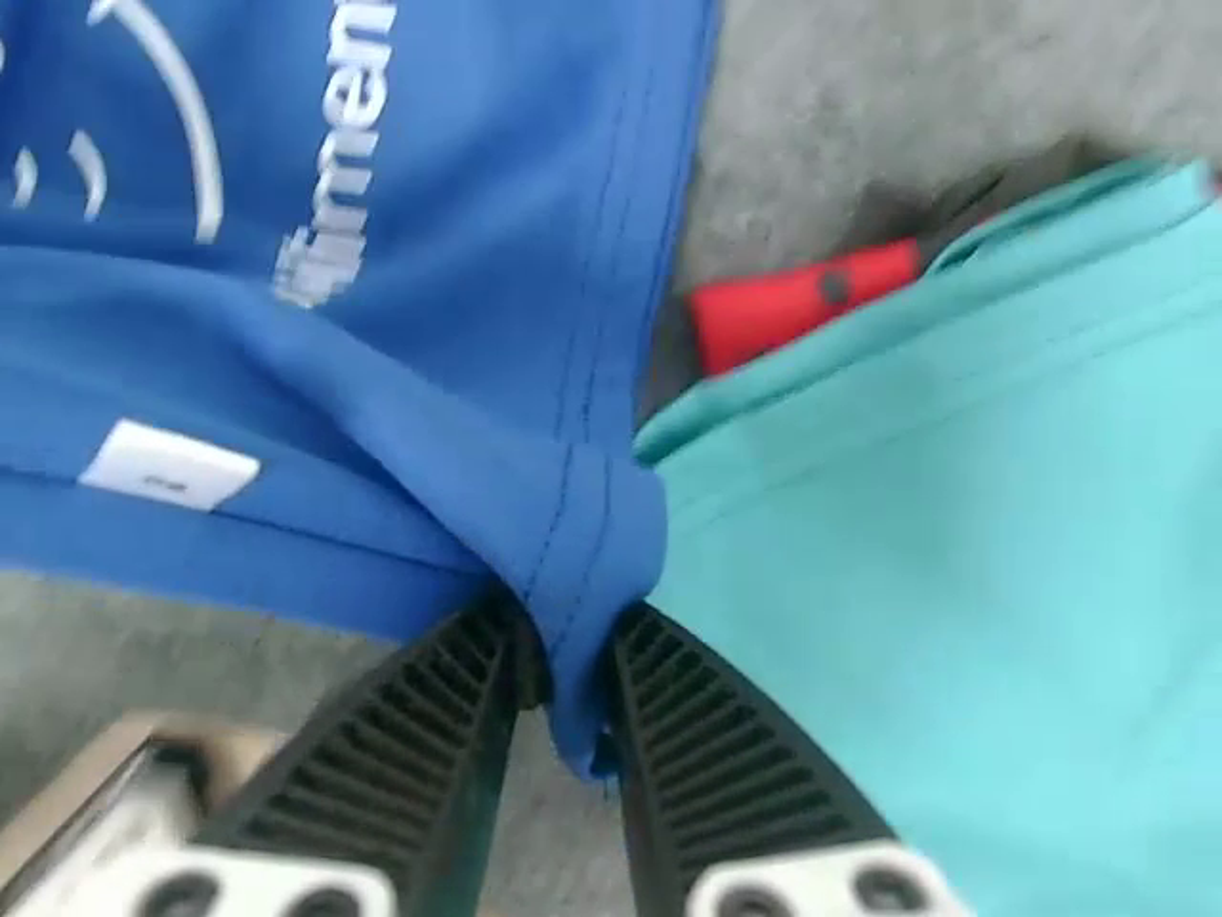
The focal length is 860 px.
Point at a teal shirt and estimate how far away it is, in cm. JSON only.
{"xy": [957, 537], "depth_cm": 17.9}
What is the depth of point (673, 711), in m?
0.11
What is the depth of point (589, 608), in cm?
13.0
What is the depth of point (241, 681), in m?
0.22
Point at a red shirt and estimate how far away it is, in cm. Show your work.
Location: (802, 304)
Edges: (695, 333), (900, 287)
Size in the image = sqrt((900 - 695)**2 + (333 - 287)**2) = 210 px
True size ~ 5.1 cm
Distance from the camera = focal length * true size / size in the image = 860 * 5.1 / 210 = 20.9 cm
